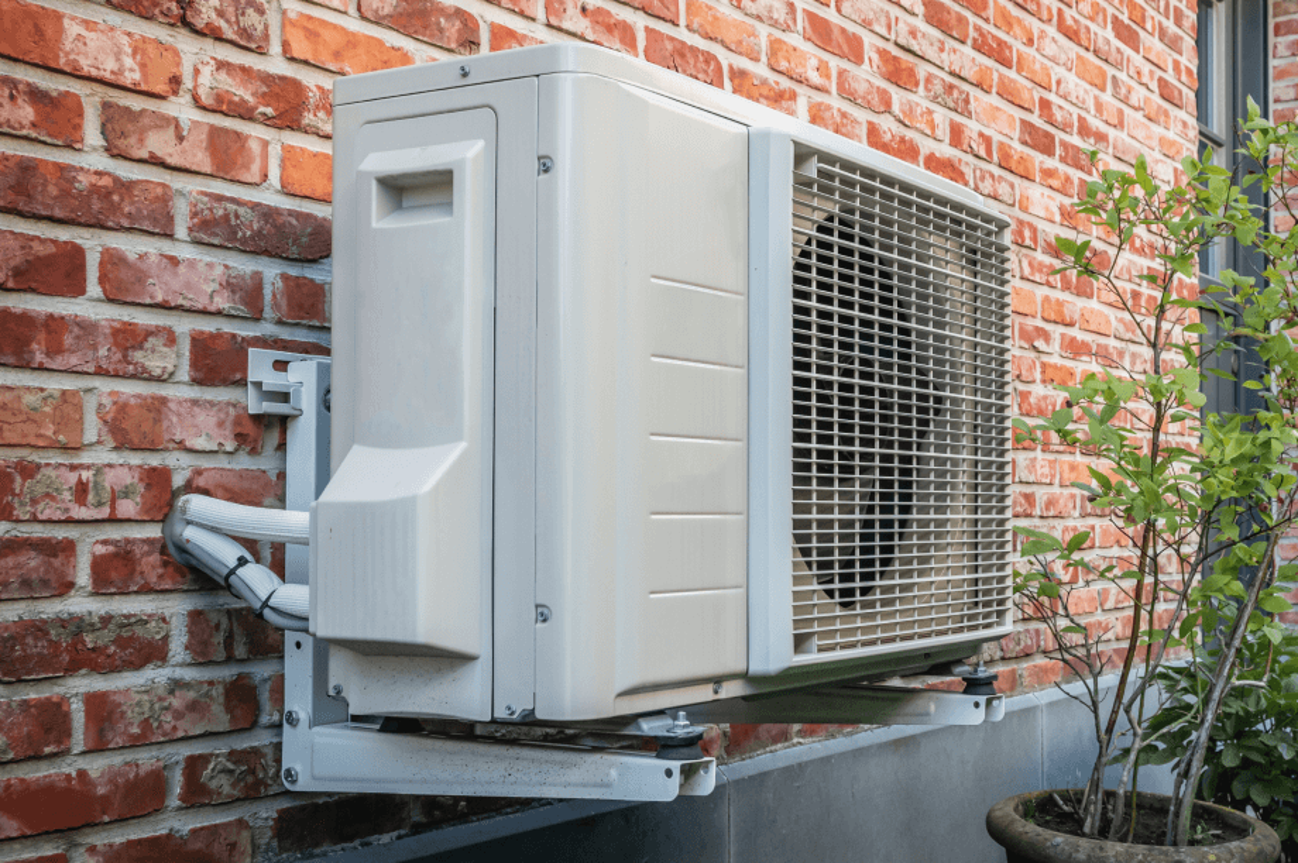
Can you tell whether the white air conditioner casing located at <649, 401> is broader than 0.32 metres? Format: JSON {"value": true}
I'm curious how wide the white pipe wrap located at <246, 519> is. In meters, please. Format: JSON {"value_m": 0.03}
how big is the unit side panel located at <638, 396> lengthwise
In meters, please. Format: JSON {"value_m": 0.55}
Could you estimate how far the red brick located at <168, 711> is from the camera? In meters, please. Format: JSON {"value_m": 2.00}
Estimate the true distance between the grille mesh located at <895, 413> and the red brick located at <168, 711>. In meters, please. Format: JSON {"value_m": 0.80}
